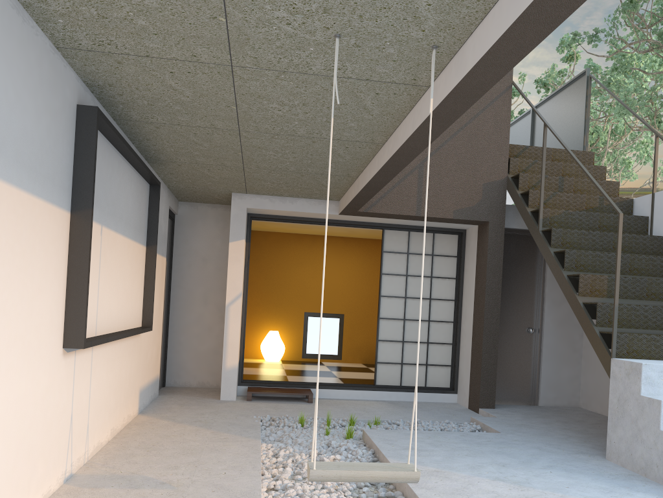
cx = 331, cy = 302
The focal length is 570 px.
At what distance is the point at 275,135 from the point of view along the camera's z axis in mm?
3882

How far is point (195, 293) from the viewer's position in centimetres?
678

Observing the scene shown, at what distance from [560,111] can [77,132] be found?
6.28m

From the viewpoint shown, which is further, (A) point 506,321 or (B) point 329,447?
(A) point 506,321

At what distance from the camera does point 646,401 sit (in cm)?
373

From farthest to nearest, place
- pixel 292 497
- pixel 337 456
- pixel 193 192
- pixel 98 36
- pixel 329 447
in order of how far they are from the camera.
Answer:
pixel 193 192 → pixel 329 447 → pixel 337 456 → pixel 292 497 → pixel 98 36

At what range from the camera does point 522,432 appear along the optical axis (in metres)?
4.91

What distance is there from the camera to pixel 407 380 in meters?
6.75

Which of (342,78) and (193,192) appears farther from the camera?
(193,192)

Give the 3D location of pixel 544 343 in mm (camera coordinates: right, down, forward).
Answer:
(2407, 462, 6469)

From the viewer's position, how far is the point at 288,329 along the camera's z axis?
30.4 ft

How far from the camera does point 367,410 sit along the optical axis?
587cm

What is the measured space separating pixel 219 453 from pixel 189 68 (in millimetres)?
2454

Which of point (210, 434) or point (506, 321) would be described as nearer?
point (210, 434)

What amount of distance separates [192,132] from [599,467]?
3.60 metres

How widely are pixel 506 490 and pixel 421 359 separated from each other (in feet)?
11.6

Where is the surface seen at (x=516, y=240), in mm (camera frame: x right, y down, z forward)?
(2113, -718, 6535)

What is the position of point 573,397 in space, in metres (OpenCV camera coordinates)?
(2.75, 1.08, 6.51)

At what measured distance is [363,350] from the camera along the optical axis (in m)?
9.42

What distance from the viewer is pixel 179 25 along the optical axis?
2.38 meters

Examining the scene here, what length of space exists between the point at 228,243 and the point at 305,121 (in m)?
3.48

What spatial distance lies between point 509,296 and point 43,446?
5.14 m

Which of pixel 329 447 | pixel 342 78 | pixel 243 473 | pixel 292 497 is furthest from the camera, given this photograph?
pixel 329 447
